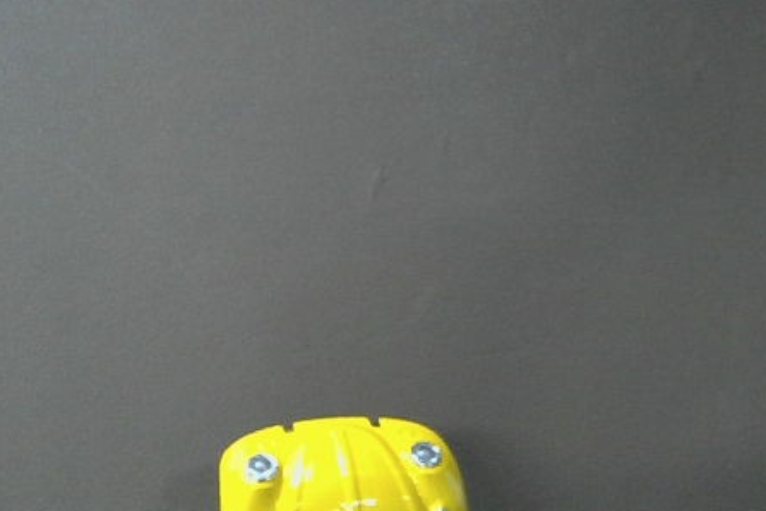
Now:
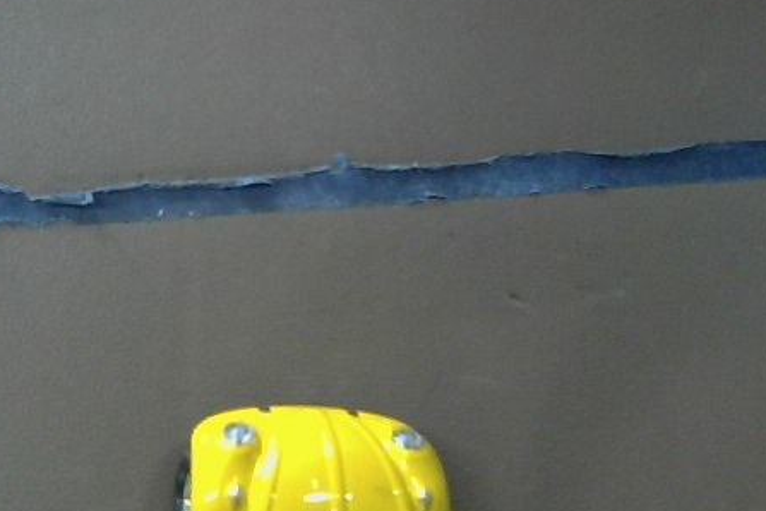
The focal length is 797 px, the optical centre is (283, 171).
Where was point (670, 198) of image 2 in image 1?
out of view
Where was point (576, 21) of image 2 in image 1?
[676, 435]
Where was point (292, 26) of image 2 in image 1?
hidden
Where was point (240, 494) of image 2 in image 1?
moved
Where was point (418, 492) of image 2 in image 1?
moved
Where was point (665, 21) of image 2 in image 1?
out of view
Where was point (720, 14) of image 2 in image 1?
out of view
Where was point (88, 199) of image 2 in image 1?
out of view
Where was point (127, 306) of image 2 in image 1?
out of view
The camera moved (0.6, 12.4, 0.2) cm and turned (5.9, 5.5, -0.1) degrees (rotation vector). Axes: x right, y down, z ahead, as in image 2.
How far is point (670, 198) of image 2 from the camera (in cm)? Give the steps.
Match in image 1: out of view, so can't triangulate
Estimated depth ~ 19.0 cm
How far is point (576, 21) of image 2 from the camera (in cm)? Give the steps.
Match in image 1: (676, 435)
Lens distortion: small
Corrected for the turn = (676, 435) rotated by (-5.9, -5.5, 0.1) degrees = (598, 517)
Disparity in y = 517 - 21 = 496 px
Pixels from centre = 517 - 171 = 346 px
Depth = (focal length * move down - pixels from centre * move ahead) / disparity = (797 * 12.4 - 346 * 0.2) / 496 = (9882.8 - 69.2) / 496 = 9813.6 / 496 = 19.8 cm
